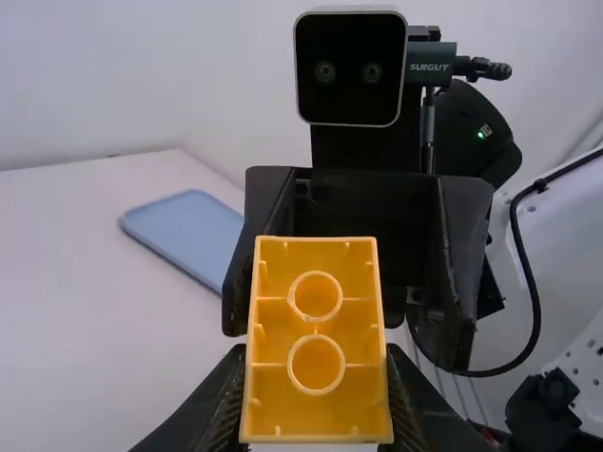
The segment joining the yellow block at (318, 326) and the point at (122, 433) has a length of 29.6 cm.
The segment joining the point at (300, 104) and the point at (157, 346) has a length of 33.3 cm.
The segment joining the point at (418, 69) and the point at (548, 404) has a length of 36.5 cm.
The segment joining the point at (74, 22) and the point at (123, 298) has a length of 36.9 cm.
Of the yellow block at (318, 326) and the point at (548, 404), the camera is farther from the point at (548, 404).
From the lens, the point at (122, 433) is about 30.0 cm away.
